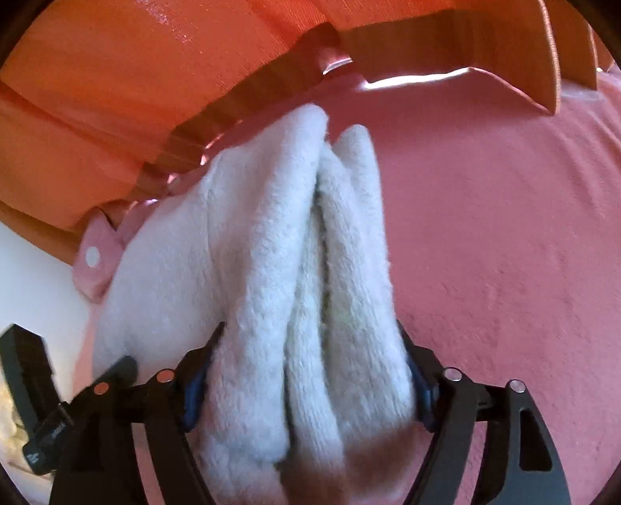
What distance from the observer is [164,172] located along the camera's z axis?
1.122 ft

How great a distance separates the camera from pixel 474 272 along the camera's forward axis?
0.094 m

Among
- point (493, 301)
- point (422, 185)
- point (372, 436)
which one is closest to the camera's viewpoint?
point (372, 436)

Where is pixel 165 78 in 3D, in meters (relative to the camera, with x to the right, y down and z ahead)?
(-0.156, -0.189, 0.180)

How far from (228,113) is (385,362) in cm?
31.6

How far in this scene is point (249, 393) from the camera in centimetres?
6.8

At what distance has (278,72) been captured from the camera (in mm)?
215

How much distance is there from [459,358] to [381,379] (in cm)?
4.2

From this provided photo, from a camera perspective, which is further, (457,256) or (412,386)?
(457,256)

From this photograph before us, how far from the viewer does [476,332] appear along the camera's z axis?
8.3cm

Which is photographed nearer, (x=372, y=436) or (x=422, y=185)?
(x=372, y=436)

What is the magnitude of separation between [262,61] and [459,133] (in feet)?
0.668

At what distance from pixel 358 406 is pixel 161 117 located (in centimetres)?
34.2

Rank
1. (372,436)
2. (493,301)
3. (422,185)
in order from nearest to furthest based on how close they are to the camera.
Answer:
(372,436), (493,301), (422,185)

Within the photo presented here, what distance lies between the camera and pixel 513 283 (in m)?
0.081

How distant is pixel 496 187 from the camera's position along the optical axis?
0.336 feet

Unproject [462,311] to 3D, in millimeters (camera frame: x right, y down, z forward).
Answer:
(66, 25, 90)

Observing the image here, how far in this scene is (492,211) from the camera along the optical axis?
99 millimetres

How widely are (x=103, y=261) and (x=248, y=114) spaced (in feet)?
1.190

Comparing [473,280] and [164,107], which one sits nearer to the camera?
[473,280]

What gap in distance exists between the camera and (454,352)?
0.276ft

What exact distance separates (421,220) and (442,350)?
0.066 metres

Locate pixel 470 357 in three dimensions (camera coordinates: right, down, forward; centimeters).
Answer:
(6.7, 4.3, 8.0)
